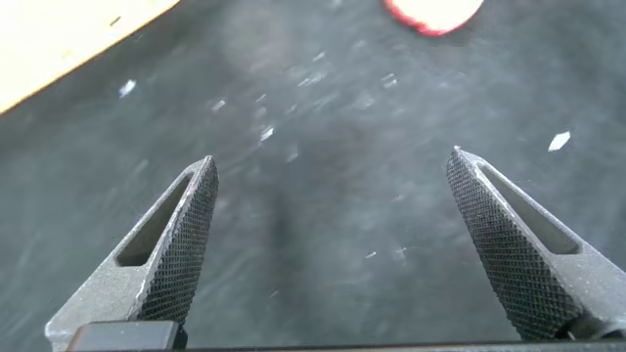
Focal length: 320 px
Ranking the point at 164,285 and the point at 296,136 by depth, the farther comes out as the point at 296,136.
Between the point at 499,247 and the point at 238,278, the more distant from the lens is the point at 238,278.
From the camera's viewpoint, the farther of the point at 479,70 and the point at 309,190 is the point at 479,70.
